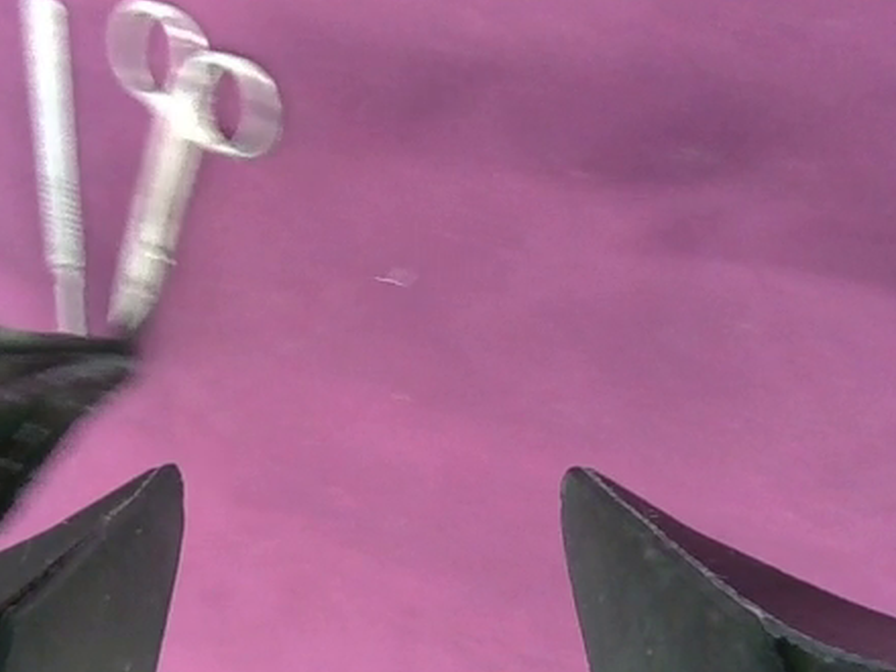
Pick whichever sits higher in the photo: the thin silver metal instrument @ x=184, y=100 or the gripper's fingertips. the thin silver metal instrument @ x=184, y=100
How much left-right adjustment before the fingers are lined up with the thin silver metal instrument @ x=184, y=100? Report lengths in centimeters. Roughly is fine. 5 cm left
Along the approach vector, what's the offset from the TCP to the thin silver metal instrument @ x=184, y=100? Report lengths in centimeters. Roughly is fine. 13 cm
